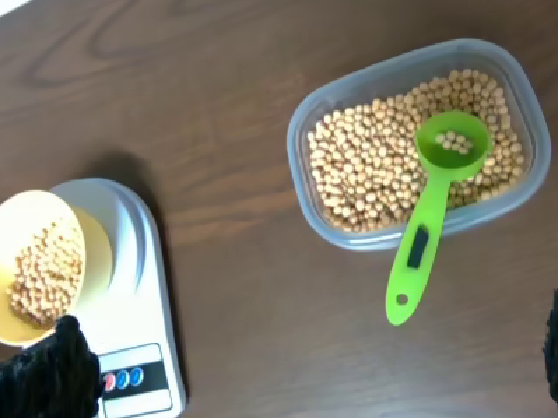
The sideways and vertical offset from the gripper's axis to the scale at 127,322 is 15.2 cm left and 19.2 cm down.
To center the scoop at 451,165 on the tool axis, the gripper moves 9.2 cm right and 3.6 cm down.
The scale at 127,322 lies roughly 33.7 cm from the fingertips.
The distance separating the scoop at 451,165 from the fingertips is 22.3 cm.
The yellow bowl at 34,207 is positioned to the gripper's left.
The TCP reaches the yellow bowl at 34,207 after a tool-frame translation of 23.0 cm left, 10.1 cm down and 26.7 cm forward.
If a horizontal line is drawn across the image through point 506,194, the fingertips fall below it.
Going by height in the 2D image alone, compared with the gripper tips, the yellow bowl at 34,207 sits higher.
